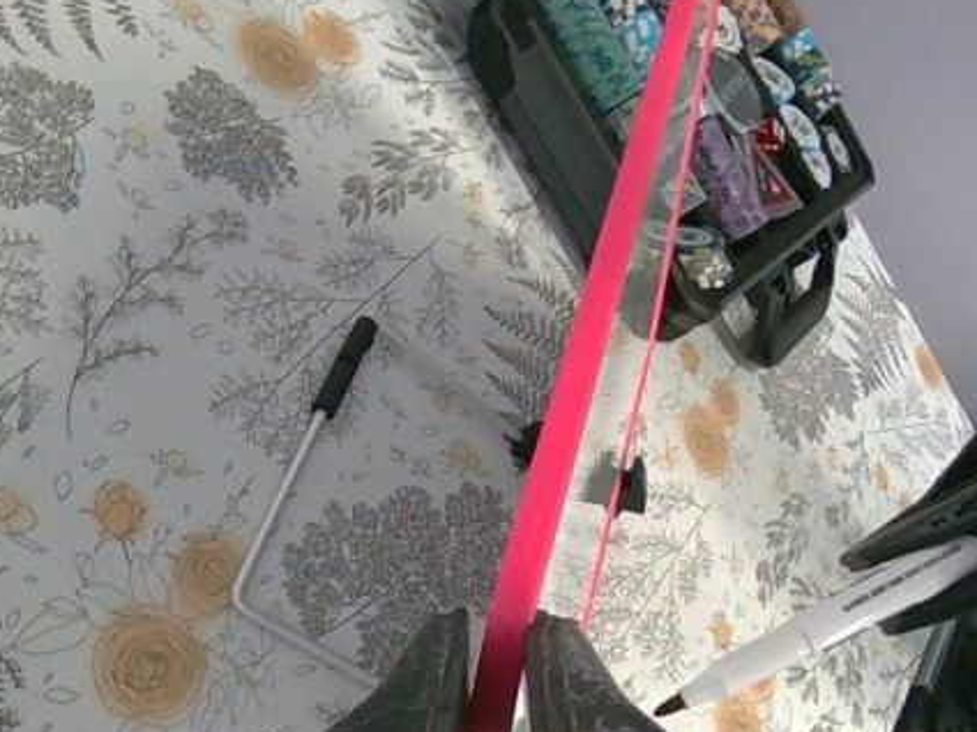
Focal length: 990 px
Q1. How far left or right of the fingertips is the marker?
A. right by 8.4 cm
B. left by 8.4 cm
A1. A. right by 8.4 cm

Q2. What is the forward (approach-axis) distance from the jaw tips to the marker?
A. 7.4 cm
B. 2.6 cm
C. 4.4 cm
A2. C. 4.4 cm

